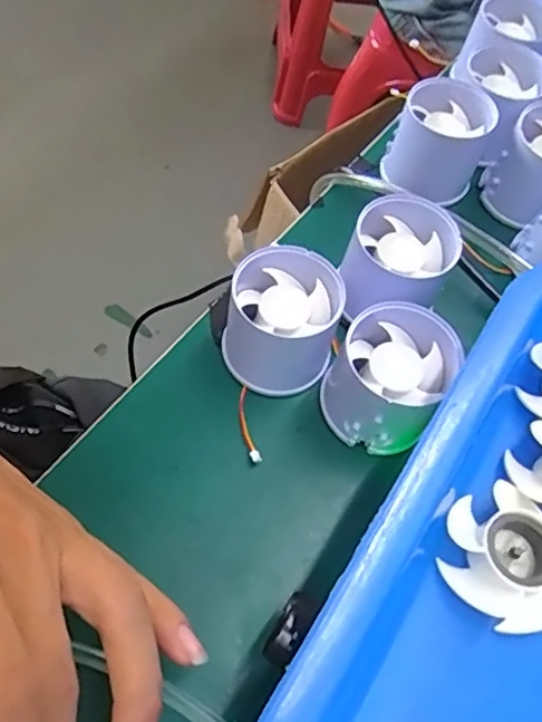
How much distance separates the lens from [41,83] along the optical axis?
84.93 inches

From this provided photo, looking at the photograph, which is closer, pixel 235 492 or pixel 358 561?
pixel 358 561

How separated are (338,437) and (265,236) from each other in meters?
0.584

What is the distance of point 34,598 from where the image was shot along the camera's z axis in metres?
0.182

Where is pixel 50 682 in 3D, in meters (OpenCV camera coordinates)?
(-0.061, 0.089, 0.172)

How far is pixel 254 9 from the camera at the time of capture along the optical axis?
1.765 metres

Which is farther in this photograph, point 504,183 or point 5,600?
point 504,183

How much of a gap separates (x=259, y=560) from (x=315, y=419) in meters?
0.074

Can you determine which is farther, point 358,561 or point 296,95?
point 296,95

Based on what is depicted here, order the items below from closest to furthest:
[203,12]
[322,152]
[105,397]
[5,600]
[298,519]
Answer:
[5,600], [298,519], [105,397], [322,152], [203,12]

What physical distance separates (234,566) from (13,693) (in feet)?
0.395

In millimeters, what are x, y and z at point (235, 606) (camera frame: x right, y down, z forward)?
(-15, 103, 263)

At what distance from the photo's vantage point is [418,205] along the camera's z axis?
1.052 ft

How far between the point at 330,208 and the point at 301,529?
0.645 feet

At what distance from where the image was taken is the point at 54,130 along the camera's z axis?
2181 millimetres

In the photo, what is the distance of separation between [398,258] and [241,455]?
126mm

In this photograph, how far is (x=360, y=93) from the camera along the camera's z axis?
1.094 metres

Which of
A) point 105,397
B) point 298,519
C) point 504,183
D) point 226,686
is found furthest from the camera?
point 105,397

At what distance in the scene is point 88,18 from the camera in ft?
6.774

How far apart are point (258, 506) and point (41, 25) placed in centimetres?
233.0

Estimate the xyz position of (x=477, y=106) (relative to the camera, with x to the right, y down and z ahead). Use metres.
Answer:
(0.119, -0.147, 0.364)

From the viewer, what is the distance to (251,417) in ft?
1.010

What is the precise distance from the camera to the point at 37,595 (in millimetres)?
183
